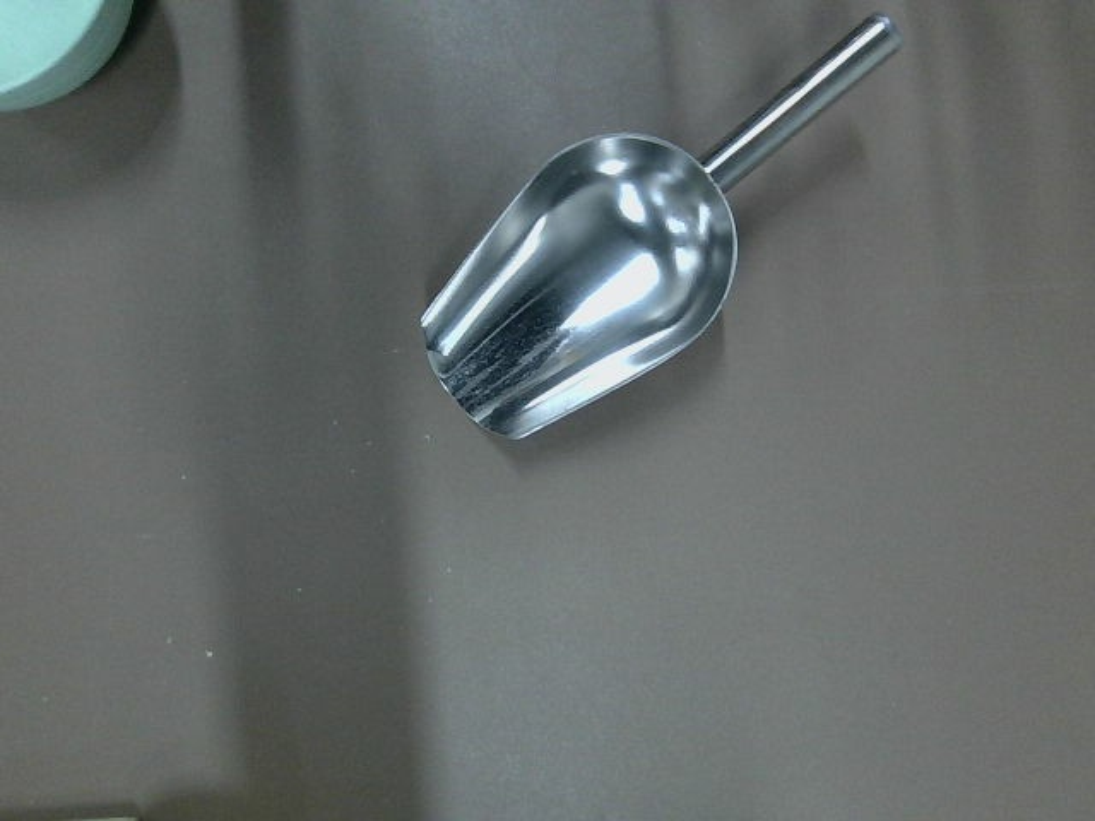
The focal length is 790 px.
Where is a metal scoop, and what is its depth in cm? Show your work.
Position in the image: (603, 269)
Edges: (598, 136), (733, 271)
Span in pixels = sqrt((733 - 598)^2 + (271 - 136)^2) = 191 px
Real span ≈ 7.9 cm
Depth = focal length * real span / span in pixels = 790 * 7.9 / 191 = 32.7 cm
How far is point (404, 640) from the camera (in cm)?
36.6
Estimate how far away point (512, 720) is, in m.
0.366
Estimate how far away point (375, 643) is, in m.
0.366
